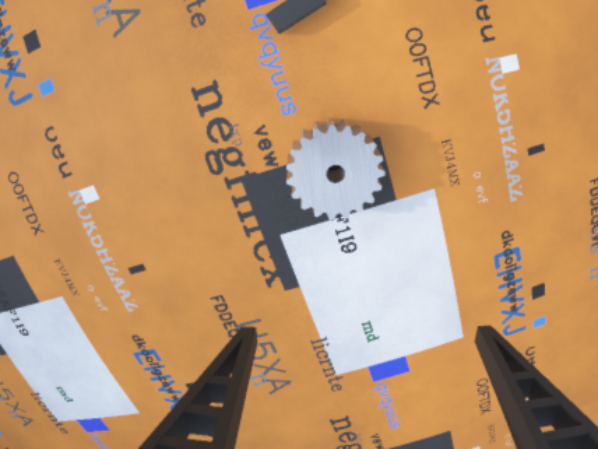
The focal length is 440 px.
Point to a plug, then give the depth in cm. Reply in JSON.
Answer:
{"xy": [302, 4], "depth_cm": 22.1}

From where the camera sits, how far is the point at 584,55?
0.775 feet

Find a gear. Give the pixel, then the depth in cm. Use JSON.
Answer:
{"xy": [337, 182], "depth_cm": 25.1}

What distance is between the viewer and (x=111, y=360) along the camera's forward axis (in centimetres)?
33.8

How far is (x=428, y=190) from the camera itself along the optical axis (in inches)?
10.88

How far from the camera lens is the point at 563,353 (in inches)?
13.30

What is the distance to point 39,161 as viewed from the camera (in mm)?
270

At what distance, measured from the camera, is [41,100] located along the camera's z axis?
25.3 centimetres

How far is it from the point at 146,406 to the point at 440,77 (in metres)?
0.35

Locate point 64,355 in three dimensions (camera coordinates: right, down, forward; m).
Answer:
(-0.203, 0.115, 0.339)

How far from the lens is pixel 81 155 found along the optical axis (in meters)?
0.27

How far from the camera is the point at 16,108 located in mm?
255

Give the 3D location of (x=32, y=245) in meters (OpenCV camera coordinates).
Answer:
(-0.202, 0.019, 0.296)
